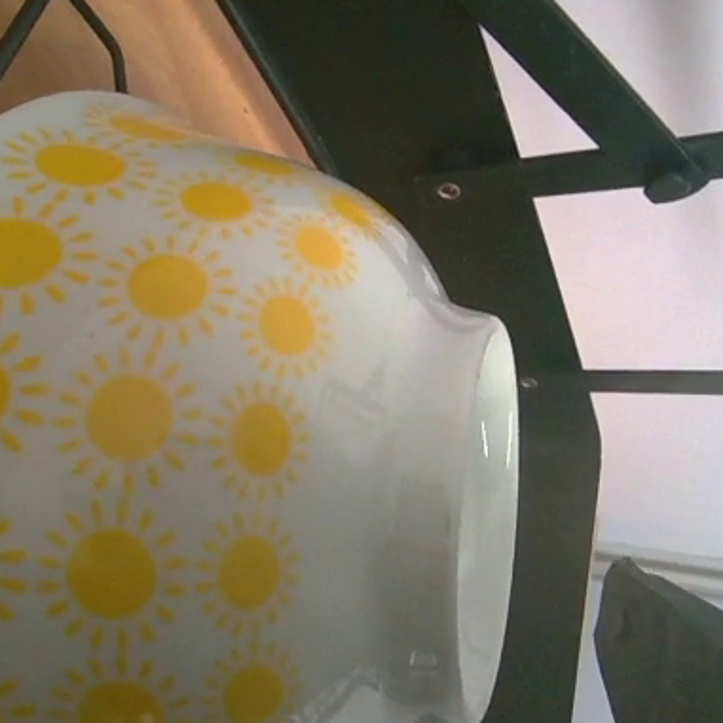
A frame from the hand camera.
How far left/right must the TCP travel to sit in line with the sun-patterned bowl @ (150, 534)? 0.4 in to the left
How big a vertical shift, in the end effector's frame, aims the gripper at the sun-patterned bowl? 1.2 in up
